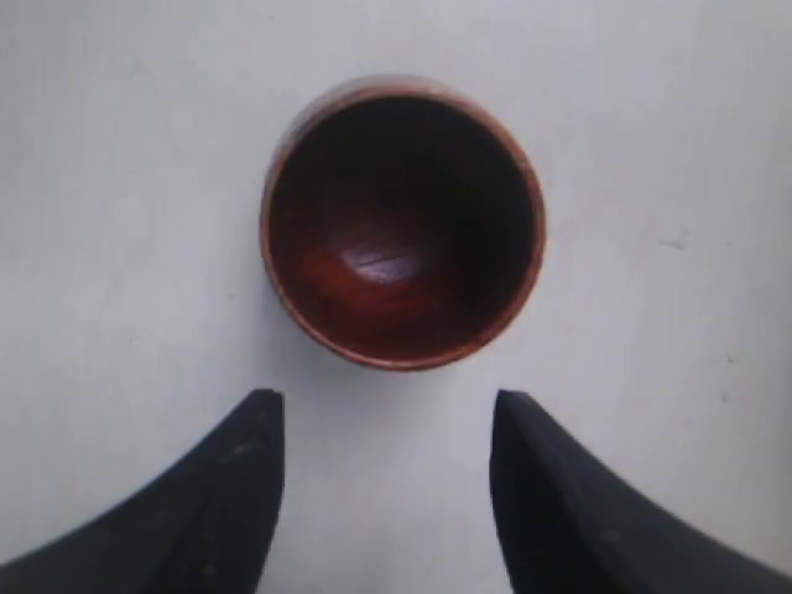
Input: Any idea how wide the wooden cup is? A rough figure will do. Tell me briefly.
Output: The wooden cup: about 7 centimetres.
